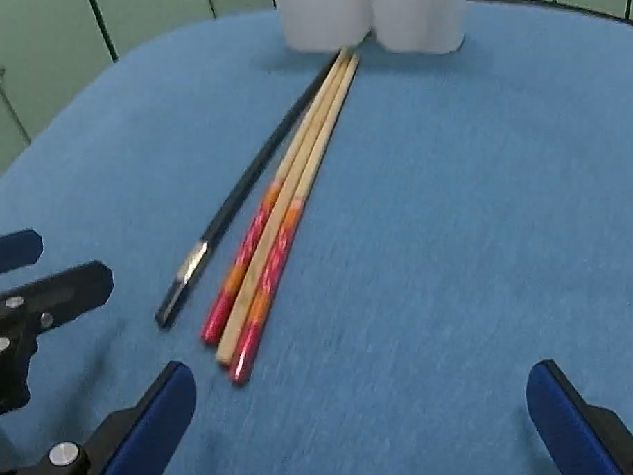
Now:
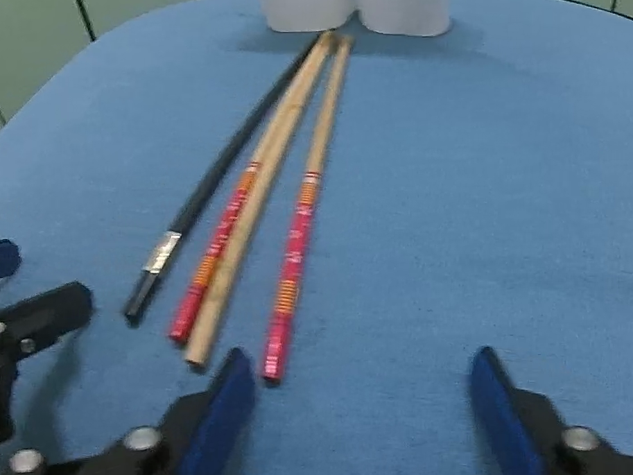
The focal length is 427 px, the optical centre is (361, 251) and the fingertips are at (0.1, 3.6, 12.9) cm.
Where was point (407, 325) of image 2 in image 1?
[426, 328]
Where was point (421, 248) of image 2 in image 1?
[438, 255]
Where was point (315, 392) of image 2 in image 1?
[336, 391]
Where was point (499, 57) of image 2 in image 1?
[513, 71]
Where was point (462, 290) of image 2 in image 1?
[479, 294]
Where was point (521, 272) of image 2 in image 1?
[536, 277]
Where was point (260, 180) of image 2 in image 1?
[284, 194]
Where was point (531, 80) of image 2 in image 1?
[545, 94]
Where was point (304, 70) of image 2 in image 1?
[323, 88]
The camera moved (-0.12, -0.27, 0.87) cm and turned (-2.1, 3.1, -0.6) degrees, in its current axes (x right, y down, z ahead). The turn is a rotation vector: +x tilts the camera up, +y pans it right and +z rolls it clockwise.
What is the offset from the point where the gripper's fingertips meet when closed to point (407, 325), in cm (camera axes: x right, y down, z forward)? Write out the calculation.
Match in image 1: (426, 328)
Lens distortion: small
With the camera's turn undone = (426, 328) rotated by (2.1, -3.1, 0.6) degrees = (402, 312)
Shift in y = 312 - 325 = -13 px
Pixels from centre = 312 - 251 = 61 px
Depth = (focal length · move down - pixels from centre · move ahead) / shift = (427 · (-0.27) - 61 · 0.87) / (-13) = (-115.29 - 53.07) / (-13) = -168.36 / (-13) = 13.0 cm
Right of the camera = (x - centre x) · depth / focal length = (407 - 361) · 13.0 / 427 = 1.4 cm
Down from the camera = (y - centre y) · depth / focal length = (325 - 251) · 13.0 / 427 = 2.3 cm
Offset = (right, down, depth) - fingertips = (1.4, 2.3, 13.0) - (0.1, 3.6, 12.9) = (1.3, -1.3, 0.1) cm
Between the fingers? maybe
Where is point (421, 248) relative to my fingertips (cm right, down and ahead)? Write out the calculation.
Match in image 1: (438, 255)
Lens distortion: small
With the camera's turn undone = (438, 255) rotated by (2.1, -3.1, 0.6) degrees = (414, 240)
Shift in y = 240 - 248 = -8 px, too small to triangulate
Depth ≈ 15.3 cm
Right of the camera = (x - centre x) · depth / focal length = (421 - 361) · 15.3 / 427 = 2.1 cm
Down from the camera = (y - centre y) · depth / focal length = (248 - 251) · 15.3 / 427 = -0.1 cm
Offset = (right, down, depth) - fingertips = (2.1, -0.1, 15.3) - (0.1, 3.6, 12.9) = (2.0, -3.7, 2.4) cm
Between the fingers? no
